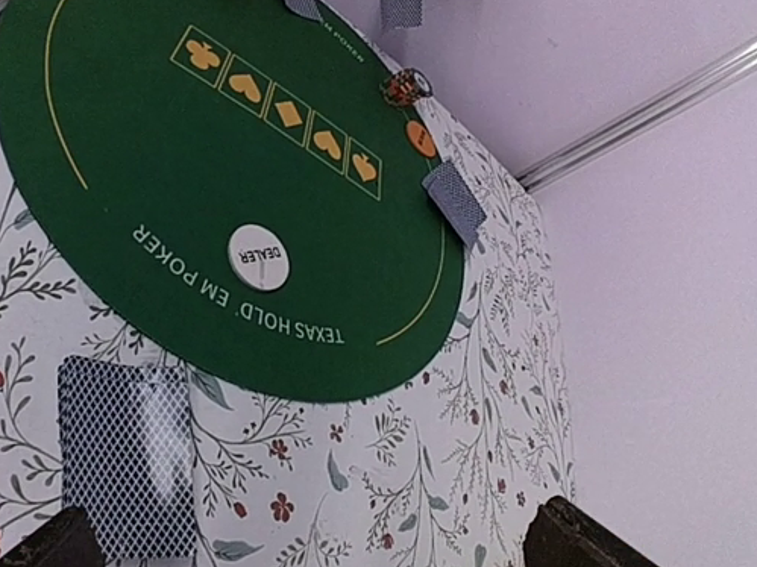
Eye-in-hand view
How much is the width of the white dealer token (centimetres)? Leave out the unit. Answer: 4.8
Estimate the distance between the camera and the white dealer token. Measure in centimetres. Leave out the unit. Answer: 34.2
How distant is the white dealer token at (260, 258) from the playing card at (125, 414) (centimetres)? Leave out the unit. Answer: 15.0
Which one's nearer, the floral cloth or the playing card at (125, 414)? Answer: playing card
